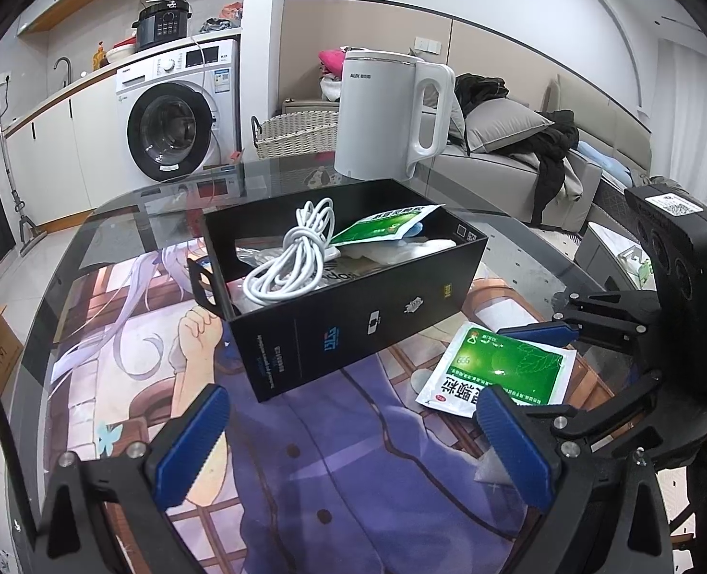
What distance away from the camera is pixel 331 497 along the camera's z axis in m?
0.126

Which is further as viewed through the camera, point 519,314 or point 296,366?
point 519,314

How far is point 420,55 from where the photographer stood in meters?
0.978

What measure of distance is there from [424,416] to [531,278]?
257mm

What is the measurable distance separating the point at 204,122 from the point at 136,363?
1.195 meters

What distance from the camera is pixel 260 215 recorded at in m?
0.219

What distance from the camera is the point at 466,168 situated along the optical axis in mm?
1191

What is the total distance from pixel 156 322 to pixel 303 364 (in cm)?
14.3

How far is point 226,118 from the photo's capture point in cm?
108.5

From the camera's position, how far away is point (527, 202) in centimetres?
132.6

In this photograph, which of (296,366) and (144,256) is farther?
(144,256)

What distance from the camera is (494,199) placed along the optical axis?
4.284ft

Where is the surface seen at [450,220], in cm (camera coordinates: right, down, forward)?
(7.7, -5.3, 22.1)

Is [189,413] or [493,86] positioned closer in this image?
[189,413]

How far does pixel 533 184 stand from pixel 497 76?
984mm

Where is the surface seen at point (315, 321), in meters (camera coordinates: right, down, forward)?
(-0.020, 0.018, 0.150)

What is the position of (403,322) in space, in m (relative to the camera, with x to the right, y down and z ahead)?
(0.034, 0.024, 0.200)

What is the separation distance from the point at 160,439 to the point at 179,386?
117mm

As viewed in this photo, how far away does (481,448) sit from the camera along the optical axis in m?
0.150

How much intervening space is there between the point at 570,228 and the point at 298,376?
1990mm

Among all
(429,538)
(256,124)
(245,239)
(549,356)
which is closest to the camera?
(429,538)

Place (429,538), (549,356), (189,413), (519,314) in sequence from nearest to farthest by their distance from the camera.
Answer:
(189,413) → (429,538) → (549,356) → (519,314)

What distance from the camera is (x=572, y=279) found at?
13.13 inches
